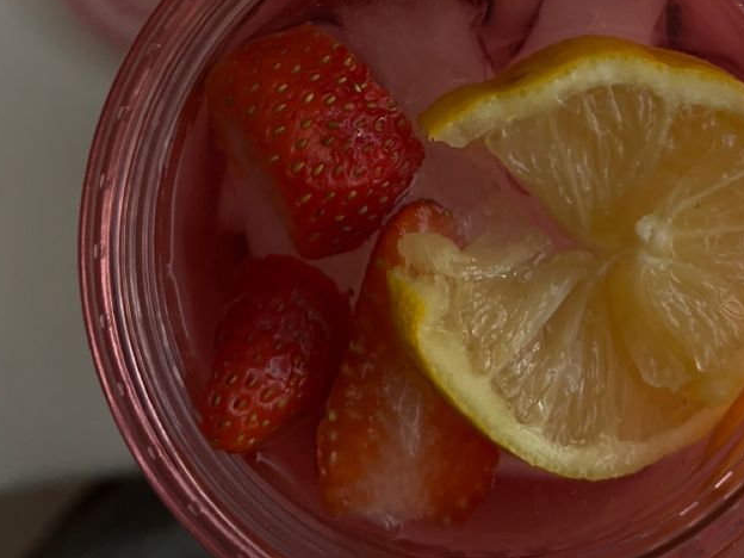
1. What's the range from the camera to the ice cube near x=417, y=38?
22.1 cm
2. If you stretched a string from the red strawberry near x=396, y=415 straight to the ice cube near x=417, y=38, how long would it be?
4.4 cm
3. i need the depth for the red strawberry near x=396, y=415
20.7 cm
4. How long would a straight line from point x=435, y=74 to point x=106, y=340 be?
4.9 cm
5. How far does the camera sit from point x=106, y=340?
21.2 cm
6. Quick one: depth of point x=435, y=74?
22.0 cm
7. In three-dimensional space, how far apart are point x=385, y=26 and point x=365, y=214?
2.5 cm
